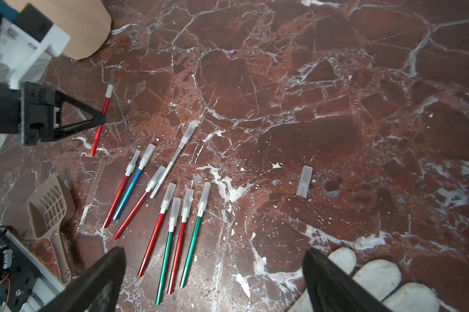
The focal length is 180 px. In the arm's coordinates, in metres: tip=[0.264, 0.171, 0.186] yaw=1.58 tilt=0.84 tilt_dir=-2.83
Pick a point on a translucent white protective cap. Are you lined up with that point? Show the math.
Translucent white protective cap: pixel (147, 154)
Going straight down, the gripper lands at: (253, 231)
Error right in the picture ≈ -0.182 m
Error up in the picture ≈ 0.120 m
Picture right, in the arm's axes = (cos(yaw), sin(yaw)) = (cos(1.58), sin(1.58)) = (-0.009, 1.000)
Picture up, in the arm's axes = (-sin(yaw), cos(yaw)) = (-1.000, -0.009)
Move = error right × picture right + error up × picture up = -0.182 × (-0.009, 1.000) + 0.120 × (-1.000, -0.009) = (-0.118, -0.183) m
Goal = tip + move = (0.264, 0.171) + (-0.118, -0.183) = (0.146, -0.012) m
Distance to move = √((-0.118)² + (-0.183)²) = 0.218 m
Lined up (within 0.02 m)? 0.218 ≥ 0.02, so no
